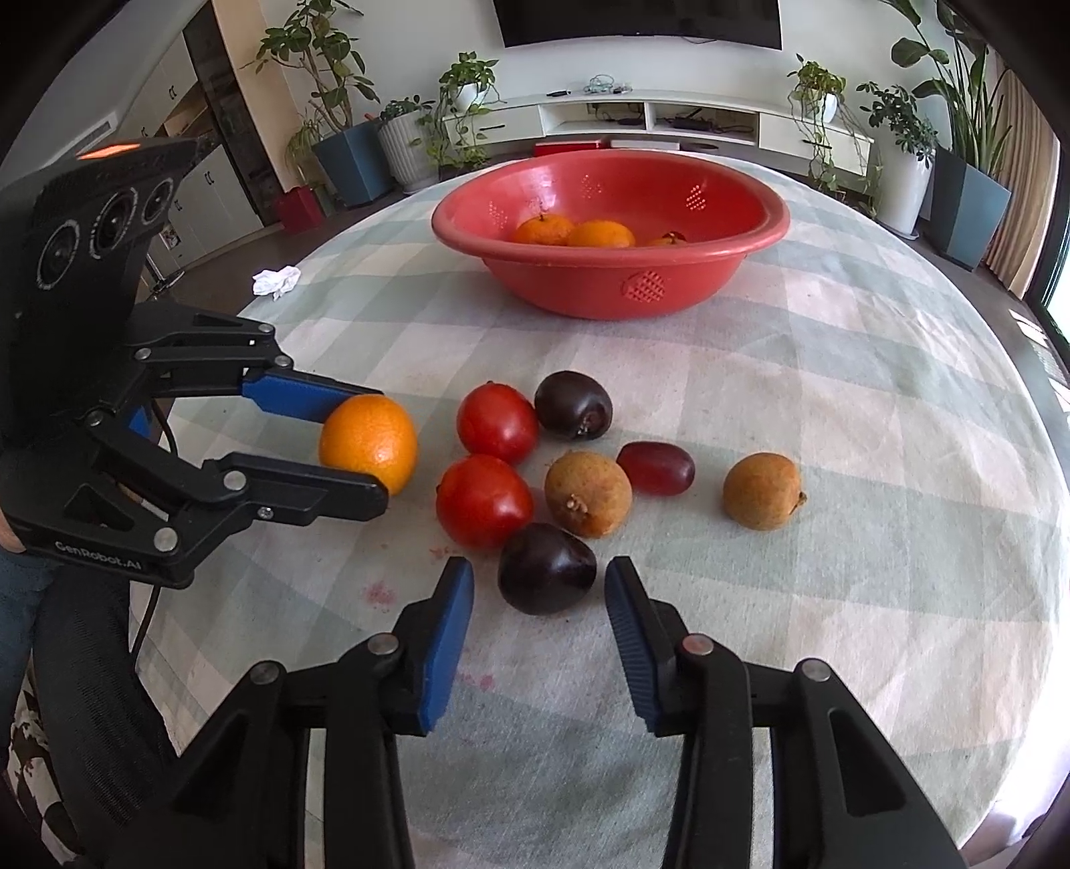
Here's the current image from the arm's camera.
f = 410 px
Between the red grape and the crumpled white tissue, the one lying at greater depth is the crumpled white tissue.
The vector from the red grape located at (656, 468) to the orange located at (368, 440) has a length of 3.8 inches.
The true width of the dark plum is 1.1 inches.
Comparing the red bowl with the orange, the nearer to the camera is the orange.
